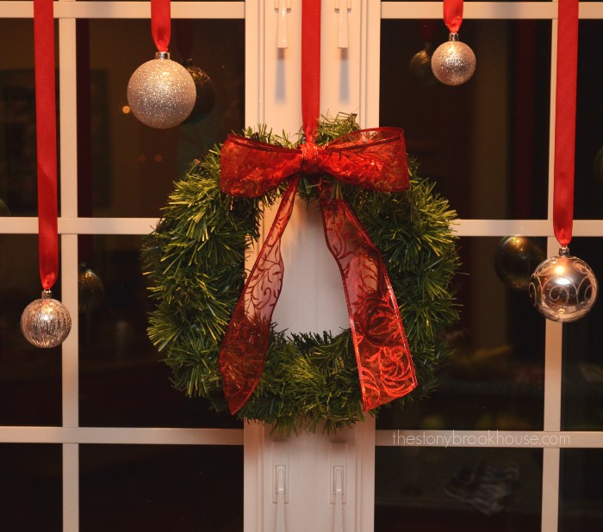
<question>How far is the shiny silver ball ornament at 161,92 from me, looking through this camera?
A) 1.20 m
B) 0.41 m
C) 0.70 m
D) 0.24 m</question>
<answer>A) 1.20 m</answer>
<question>Please tell me the depth of the green wreath at 293,360 as seen from the camera.
A) 3.36 m
B) 1.30 m
C) 2.09 m
D) 5.40 m</question>
<answer>B) 1.30 m</answer>
<question>How much jaw opening does the shiny silver ball ornament at 161,92 require?
A) 0.08 m
B) 0.04 m</question>
<answer>A) 0.08 m</answer>
